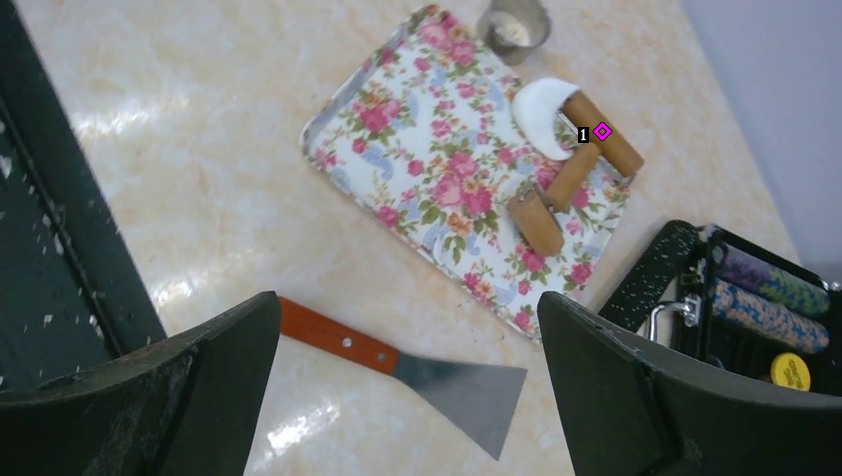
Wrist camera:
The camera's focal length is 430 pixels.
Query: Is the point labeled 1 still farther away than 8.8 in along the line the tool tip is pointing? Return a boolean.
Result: true
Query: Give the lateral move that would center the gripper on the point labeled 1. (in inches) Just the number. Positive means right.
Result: 7.6
